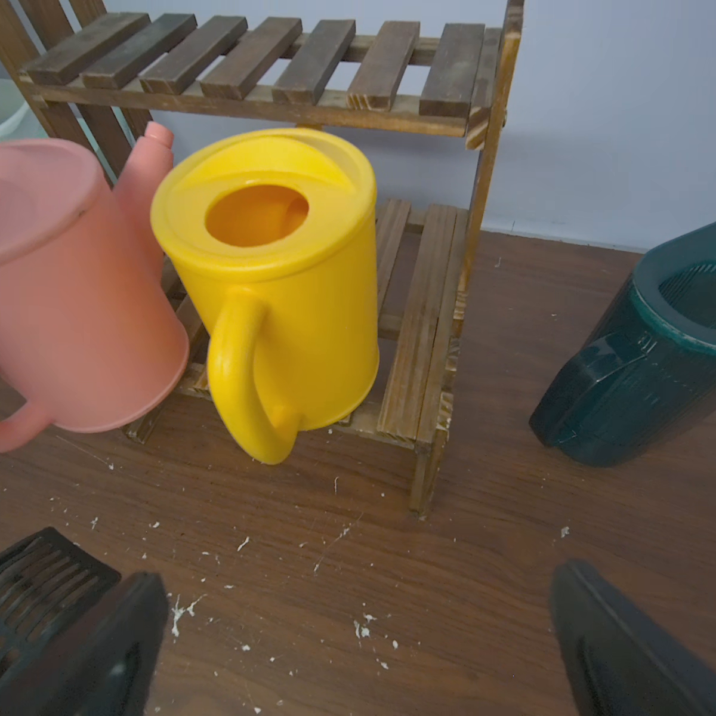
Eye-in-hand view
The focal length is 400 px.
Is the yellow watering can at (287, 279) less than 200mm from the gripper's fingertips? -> Yep
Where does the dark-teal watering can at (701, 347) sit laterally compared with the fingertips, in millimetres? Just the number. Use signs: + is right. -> +199
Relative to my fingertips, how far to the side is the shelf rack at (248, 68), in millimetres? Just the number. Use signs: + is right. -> -57
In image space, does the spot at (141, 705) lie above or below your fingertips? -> Below
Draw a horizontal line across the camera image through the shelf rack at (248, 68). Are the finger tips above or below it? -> Below
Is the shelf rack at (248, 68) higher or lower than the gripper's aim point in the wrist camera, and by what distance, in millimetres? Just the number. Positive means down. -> -124
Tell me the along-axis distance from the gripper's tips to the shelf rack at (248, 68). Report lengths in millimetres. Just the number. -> 207
